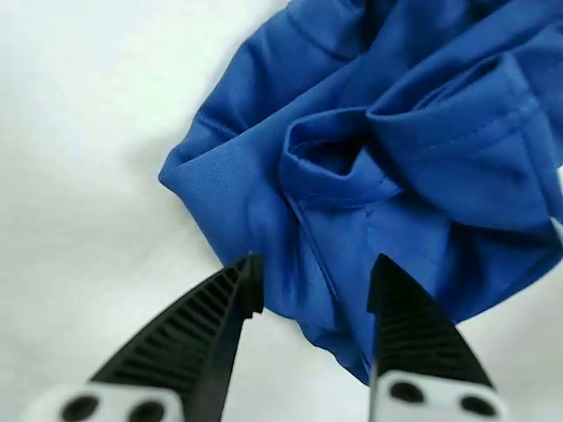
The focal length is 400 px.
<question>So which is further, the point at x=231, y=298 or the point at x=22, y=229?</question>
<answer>the point at x=22, y=229</answer>
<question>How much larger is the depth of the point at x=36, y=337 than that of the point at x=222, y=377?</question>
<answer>12 cm</answer>
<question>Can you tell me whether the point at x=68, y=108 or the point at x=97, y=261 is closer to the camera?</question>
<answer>the point at x=68, y=108</answer>
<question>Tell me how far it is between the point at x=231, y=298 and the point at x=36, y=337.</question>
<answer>17 cm</answer>
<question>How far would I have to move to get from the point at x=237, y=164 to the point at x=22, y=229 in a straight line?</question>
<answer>12 cm</answer>
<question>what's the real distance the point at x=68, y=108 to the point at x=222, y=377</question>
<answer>13 cm</answer>
